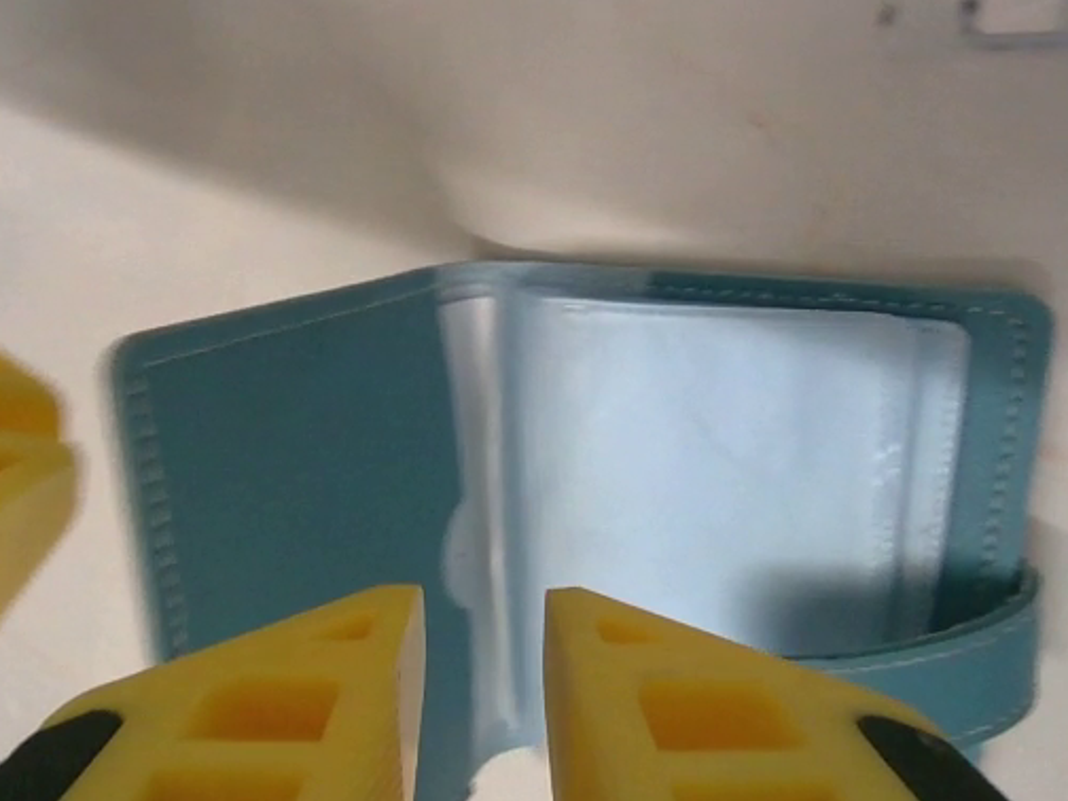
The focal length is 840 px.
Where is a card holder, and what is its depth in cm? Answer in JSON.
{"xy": [776, 463], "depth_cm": 13.5}
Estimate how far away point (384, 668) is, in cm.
7.1
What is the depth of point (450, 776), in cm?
15.3
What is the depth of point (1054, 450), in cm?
12.5
